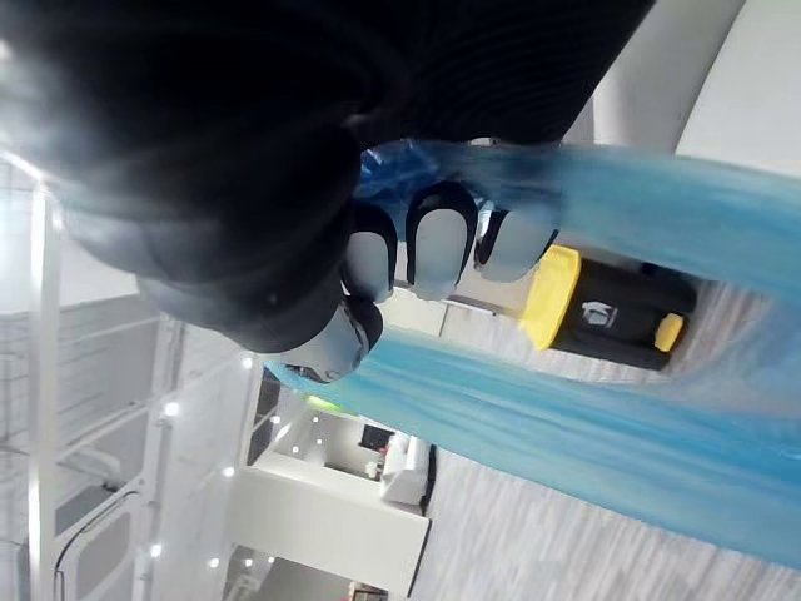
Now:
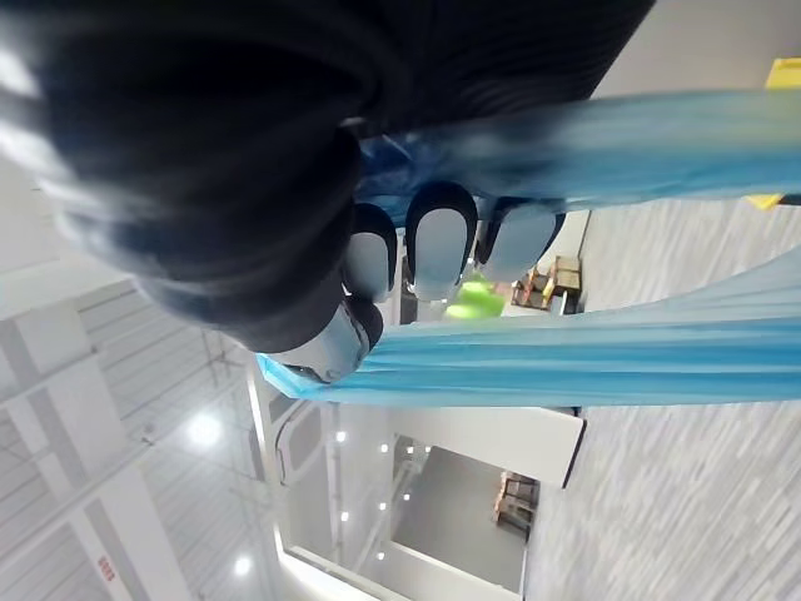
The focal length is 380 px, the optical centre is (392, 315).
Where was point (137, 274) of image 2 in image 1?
on the gripper
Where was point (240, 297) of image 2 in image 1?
on the gripper
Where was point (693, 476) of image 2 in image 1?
[510, 580]
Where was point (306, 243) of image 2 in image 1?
on the gripper
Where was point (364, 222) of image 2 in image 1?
on the gripper
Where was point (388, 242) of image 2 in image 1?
on the gripper
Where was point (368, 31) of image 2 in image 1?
on the gripper
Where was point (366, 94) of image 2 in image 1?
on the gripper
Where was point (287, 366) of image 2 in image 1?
on the gripper
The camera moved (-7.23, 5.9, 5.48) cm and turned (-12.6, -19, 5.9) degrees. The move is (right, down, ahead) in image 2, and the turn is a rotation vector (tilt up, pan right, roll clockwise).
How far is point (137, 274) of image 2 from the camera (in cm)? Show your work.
Same point in image 1: it moves with the camera, so can't triangulate
Depth: about 6.0 cm
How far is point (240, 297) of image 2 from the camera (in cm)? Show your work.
Same point in image 1: it moves with the camera, so can't triangulate
Depth: about 6.8 cm
